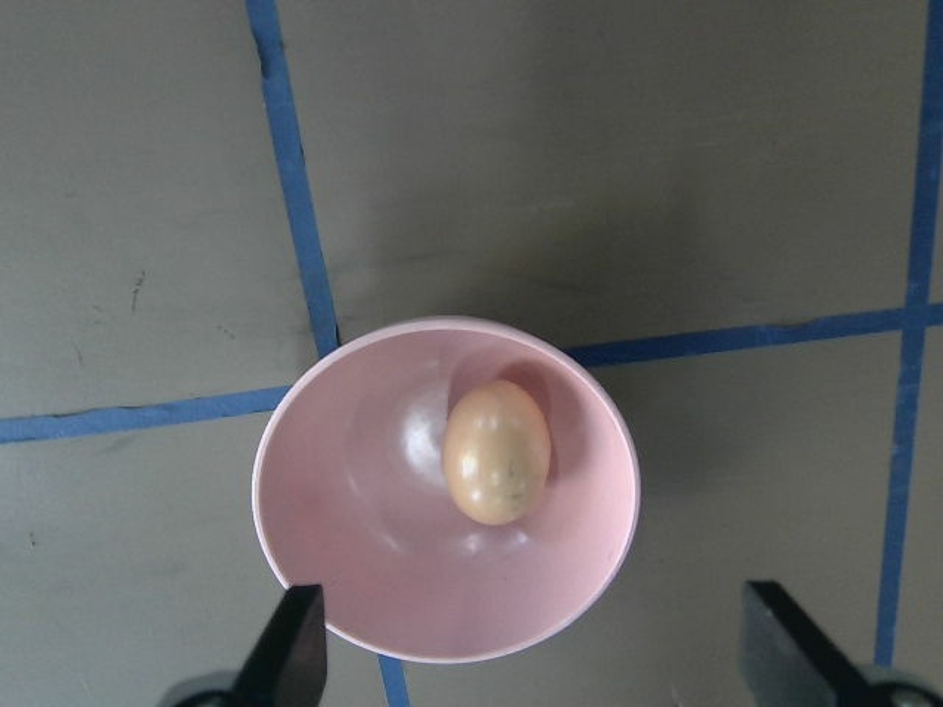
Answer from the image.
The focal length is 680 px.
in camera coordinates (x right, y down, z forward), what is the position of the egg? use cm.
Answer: 0.7, 3.5, 25.5
